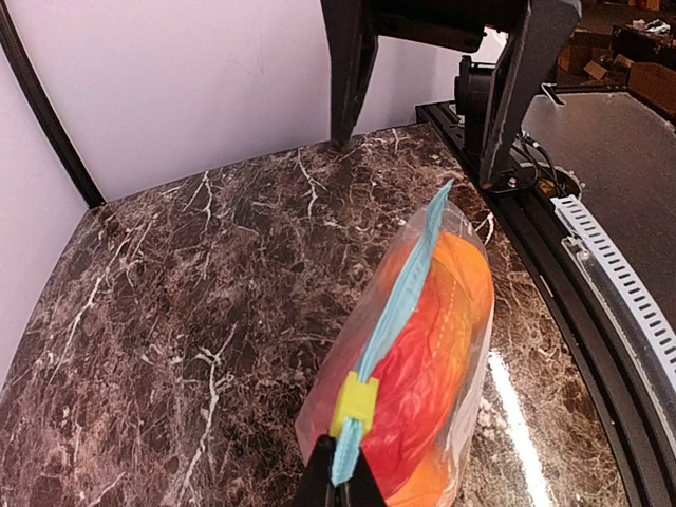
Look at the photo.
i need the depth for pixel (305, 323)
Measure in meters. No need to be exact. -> 0.35
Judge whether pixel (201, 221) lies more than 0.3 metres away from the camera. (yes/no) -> Yes.
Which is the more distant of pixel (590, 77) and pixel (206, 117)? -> pixel (590, 77)
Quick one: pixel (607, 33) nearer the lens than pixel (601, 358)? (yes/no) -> No.
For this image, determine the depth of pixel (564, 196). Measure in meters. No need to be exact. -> 0.40
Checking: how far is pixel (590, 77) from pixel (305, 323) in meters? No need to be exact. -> 3.59
